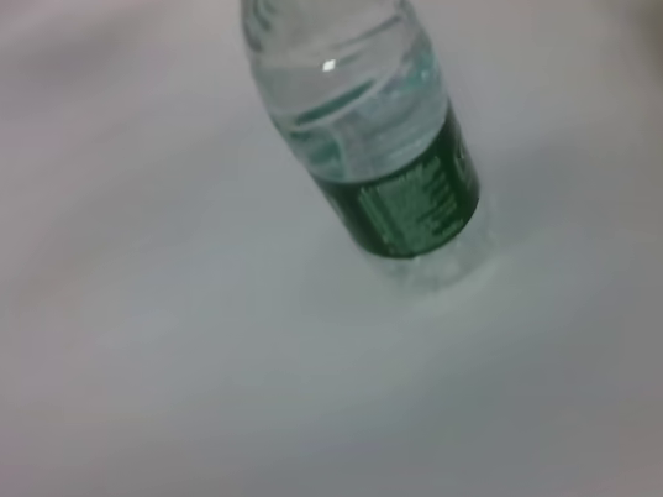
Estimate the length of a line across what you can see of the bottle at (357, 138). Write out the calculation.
Actual size ≈ 5.5 cm
Opposite edges: (297, 159), (449, 106)
Size in pixels = √((449 − 297)² + (159 − 106)²) = 161 px
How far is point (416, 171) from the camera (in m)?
0.257
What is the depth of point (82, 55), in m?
0.486
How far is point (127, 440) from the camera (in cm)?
33.3
